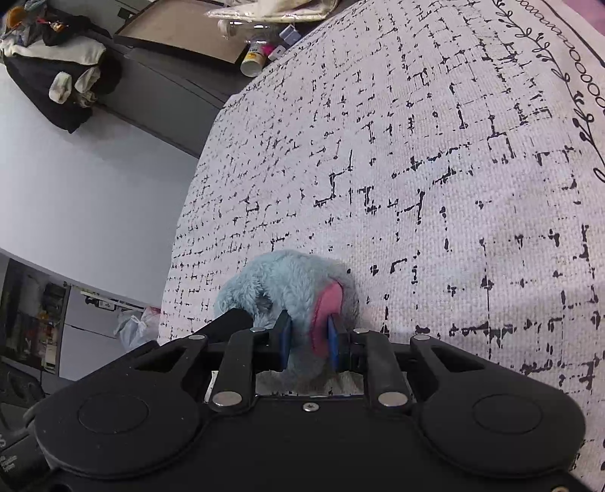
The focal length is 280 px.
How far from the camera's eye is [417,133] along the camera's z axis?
0.595ft

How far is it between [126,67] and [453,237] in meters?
1.459

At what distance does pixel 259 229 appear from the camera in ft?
0.998

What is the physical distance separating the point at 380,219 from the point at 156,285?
140.8 cm

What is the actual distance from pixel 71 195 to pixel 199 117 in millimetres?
774

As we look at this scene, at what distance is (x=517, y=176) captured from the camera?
0.390 ft

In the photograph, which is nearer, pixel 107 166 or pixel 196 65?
pixel 196 65

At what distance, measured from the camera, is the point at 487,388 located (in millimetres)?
53

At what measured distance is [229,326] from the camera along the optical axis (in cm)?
13.1

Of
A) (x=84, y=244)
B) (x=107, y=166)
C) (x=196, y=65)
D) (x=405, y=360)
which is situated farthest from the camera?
(x=107, y=166)

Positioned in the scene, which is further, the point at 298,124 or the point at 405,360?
the point at 298,124

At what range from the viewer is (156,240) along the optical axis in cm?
133.3

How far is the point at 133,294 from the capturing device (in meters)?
1.197

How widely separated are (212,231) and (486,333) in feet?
1.233

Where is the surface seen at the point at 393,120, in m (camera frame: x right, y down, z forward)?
(0.066, -0.104, 0.204)

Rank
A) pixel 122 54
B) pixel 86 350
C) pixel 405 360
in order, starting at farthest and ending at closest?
pixel 86 350, pixel 122 54, pixel 405 360

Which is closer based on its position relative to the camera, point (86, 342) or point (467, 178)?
point (467, 178)

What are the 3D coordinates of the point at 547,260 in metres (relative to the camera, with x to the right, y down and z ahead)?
(0.115, 0.005, 0.102)

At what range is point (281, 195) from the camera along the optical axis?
0.959ft

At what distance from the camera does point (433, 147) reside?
167 mm

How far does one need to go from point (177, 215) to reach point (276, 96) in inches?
49.19

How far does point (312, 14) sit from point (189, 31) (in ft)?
1.307

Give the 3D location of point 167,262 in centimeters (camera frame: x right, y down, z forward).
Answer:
(-75.4, 6.4, 136.1)
